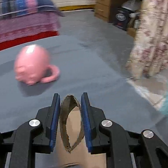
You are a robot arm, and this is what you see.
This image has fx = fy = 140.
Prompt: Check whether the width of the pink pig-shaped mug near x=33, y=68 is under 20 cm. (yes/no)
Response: yes

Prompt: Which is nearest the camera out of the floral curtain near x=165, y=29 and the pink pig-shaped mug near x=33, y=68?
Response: The pink pig-shaped mug, it seems.

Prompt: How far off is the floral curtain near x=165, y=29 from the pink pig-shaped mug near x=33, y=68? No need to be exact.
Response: That's roughly 91 cm.

